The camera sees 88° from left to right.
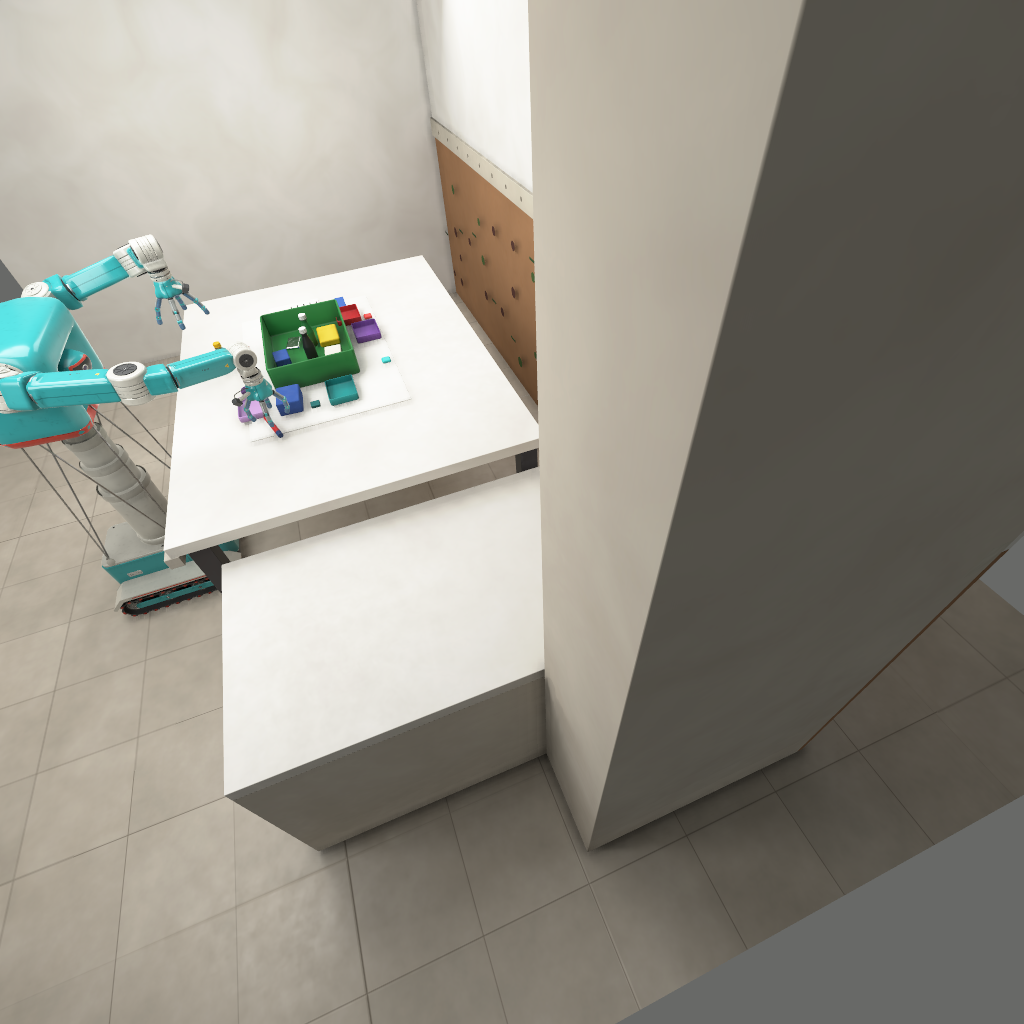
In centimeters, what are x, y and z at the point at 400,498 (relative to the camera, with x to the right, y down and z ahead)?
(-54.4, -6.6, 257.8)

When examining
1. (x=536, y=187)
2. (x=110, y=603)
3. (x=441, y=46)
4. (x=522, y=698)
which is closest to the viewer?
(x=536, y=187)

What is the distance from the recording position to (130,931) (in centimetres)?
148.9

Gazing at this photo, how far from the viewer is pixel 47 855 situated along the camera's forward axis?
1629 millimetres

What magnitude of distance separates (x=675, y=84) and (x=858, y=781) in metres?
1.981

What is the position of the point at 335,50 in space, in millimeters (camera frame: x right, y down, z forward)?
(-955, -2496, 2856)

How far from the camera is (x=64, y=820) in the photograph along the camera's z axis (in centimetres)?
169.3

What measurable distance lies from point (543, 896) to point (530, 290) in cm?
241.0

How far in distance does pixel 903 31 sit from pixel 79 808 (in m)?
2.463

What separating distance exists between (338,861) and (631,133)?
73.94 inches

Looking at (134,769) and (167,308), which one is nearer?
(134,769)

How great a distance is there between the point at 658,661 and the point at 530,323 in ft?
7.656

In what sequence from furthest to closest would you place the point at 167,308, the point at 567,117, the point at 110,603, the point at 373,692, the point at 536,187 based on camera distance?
the point at 167,308 > the point at 110,603 > the point at 373,692 > the point at 536,187 > the point at 567,117

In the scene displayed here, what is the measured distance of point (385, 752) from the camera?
128.2 cm

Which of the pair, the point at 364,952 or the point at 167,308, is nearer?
the point at 364,952

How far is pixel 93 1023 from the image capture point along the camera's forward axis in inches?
53.72

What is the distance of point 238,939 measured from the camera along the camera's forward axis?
4.801 ft

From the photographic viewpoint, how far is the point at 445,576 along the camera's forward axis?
4.885 ft

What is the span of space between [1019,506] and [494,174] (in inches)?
97.70

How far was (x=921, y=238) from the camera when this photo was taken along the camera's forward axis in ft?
1.087

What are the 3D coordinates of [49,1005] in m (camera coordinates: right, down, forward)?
(-1.220, 1.302, 1.393)

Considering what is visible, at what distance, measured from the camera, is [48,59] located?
8.248 feet

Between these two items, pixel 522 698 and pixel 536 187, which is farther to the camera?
pixel 522 698
